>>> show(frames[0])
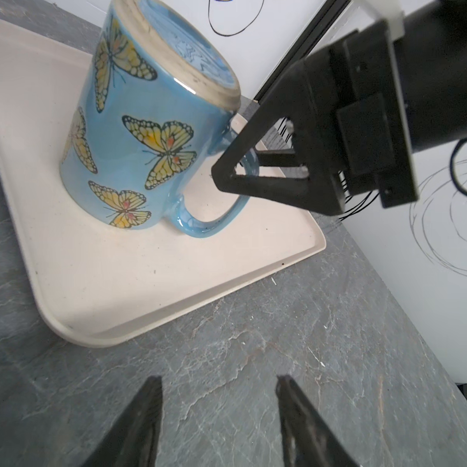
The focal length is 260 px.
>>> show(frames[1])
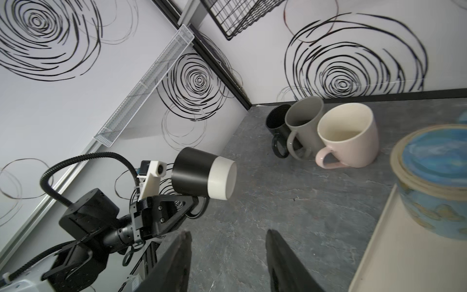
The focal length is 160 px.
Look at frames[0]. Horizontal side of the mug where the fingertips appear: right
